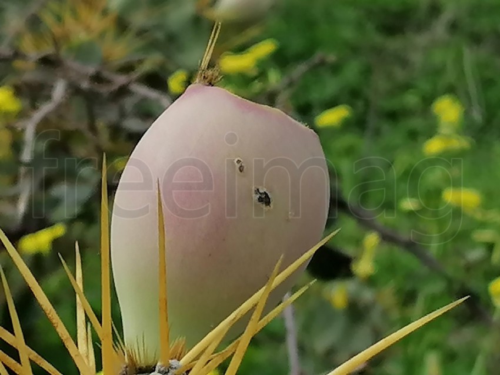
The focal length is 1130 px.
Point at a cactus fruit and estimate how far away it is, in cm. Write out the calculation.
Pixel: (214, 213)
Edges: (132, 347), (275, 109)
Size in pixels = sqrt((275 - 132)^2 + (347 - 109)^2) = 278 px
True size ≈ 6.7 cm
Distance = focal length * true size / size in pixels = 1130 * 6.7 / 278 = 27.2 cm
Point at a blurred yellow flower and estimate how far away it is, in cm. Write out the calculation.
Pixel: (41, 240)
Edges: (19, 250), (66, 228)
Size in pixels = sqrt((66 - 19)^2 + (250 - 228)^2) = 52 px
True size ≈ 2.2 cm
Distance = focal length * true size / size in pixels = 1130 * 2.2 / 52 = 47.8 cm
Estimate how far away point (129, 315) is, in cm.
28.7
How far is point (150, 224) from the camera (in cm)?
27.4
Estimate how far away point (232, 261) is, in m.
0.271
